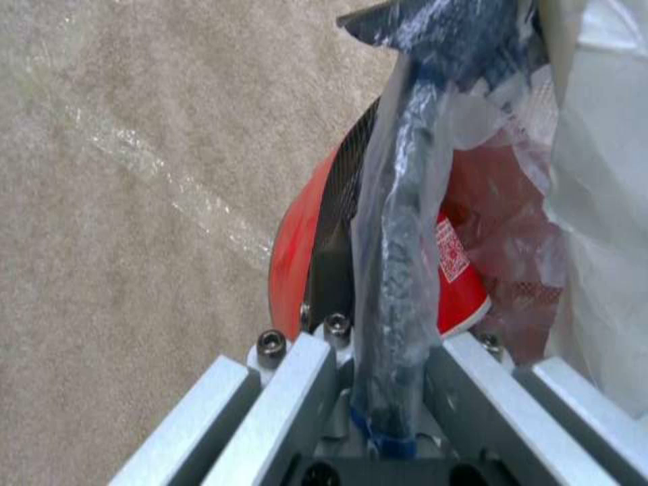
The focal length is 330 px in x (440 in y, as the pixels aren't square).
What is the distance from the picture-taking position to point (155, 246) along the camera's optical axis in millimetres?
403

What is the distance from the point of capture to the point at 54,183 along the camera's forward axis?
385 millimetres

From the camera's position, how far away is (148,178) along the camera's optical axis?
42.5cm

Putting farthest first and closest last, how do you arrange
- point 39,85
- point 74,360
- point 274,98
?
point 274,98, point 39,85, point 74,360

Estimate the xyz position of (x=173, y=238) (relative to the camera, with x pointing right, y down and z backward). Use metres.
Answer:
(-0.186, -0.003, -0.413)

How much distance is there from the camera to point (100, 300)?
1.200ft

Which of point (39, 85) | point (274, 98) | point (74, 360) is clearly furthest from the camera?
point (274, 98)

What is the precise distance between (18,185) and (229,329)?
0.870 feet

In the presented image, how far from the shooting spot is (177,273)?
40.2cm

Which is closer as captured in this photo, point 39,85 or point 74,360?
point 74,360

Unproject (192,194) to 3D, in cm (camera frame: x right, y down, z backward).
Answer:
(-17.2, -4.6, -43.8)

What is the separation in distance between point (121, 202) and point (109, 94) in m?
0.12

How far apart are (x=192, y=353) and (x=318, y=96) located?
1.200 ft

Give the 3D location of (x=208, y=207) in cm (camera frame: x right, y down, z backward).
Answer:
(-15.1, -3.4, -44.1)

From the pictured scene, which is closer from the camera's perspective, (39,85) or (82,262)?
(82,262)

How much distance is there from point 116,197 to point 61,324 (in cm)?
12.3

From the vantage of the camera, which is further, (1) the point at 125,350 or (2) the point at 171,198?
(2) the point at 171,198

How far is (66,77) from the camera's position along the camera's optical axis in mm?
428

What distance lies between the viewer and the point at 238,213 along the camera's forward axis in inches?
17.81

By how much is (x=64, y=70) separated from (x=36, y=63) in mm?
29

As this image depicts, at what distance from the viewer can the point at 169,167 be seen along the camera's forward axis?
43.9 centimetres

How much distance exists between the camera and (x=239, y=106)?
50.5 cm

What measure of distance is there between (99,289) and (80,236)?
54 mm
